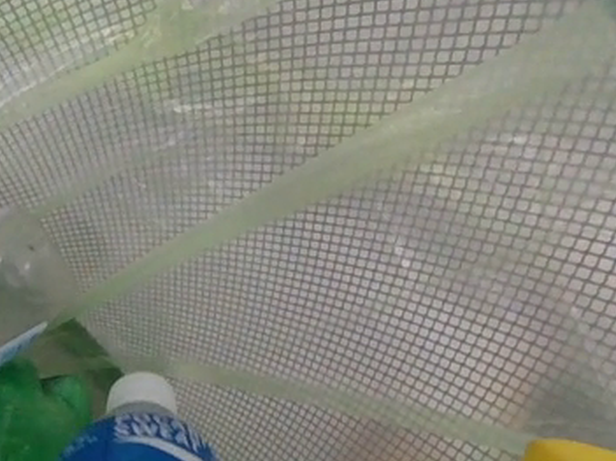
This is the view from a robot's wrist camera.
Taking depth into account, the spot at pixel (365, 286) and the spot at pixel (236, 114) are 6 cm apart.
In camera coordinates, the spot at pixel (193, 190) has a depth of 22 cm.
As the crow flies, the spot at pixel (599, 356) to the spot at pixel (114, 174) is 15 cm.
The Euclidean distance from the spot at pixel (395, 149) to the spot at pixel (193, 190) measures 7 cm.
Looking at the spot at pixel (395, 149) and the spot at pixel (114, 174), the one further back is the spot at pixel (114, 174).
